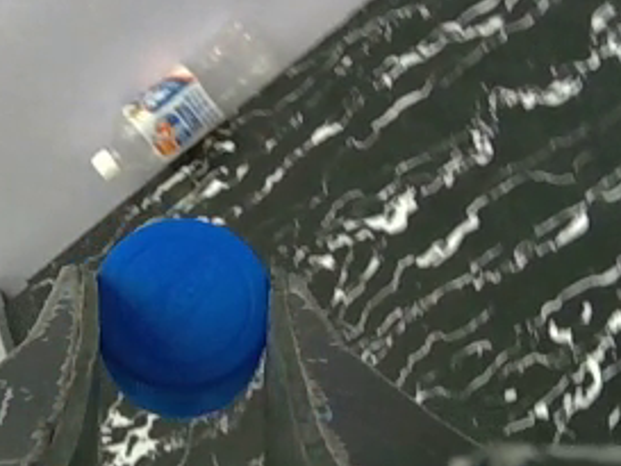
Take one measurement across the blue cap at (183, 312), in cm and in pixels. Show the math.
Actual span ≈ 3.1 cm
Endpoints: (183, 219), (183, 417)
Span in the image = 417 - 219 = 198 px
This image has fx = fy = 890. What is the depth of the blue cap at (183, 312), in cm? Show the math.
Depth = focal length × actual span / span in the image = 890 × 3.1 / 198 = 13.9 cm
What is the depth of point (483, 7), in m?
0.75
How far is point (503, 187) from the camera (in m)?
0.63
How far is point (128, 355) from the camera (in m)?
0.14
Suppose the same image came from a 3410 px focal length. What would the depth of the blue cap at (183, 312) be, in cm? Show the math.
Depth = focal length × actual span / span in the image = 3410 × 3.1 / 198 = 53.4 cm
